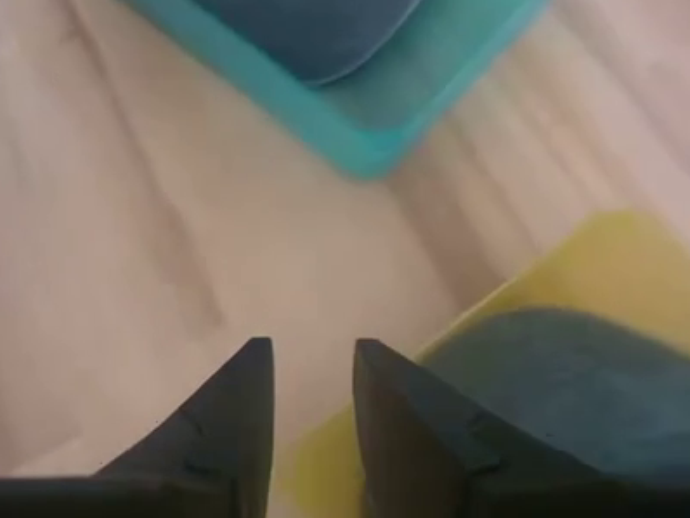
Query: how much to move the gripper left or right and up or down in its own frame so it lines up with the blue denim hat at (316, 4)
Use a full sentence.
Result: In the gripper frame, pointing the fingers straight at the blue denim hat at (316, 4) calls for a shift of 1.9 cm to the right and 8.4 cm up.
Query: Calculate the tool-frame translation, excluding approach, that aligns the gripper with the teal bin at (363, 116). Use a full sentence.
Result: To center the teal bin at (363, 116) on the tool axis, the gripper moves 4.5 cm to the right and 2.2 cm up.
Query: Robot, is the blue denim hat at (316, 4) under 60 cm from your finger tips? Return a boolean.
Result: true
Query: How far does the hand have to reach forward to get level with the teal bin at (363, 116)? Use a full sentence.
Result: Along where the gripper points, the separation between its tips and the teal bin at (363, 116) is 23.8 cm.
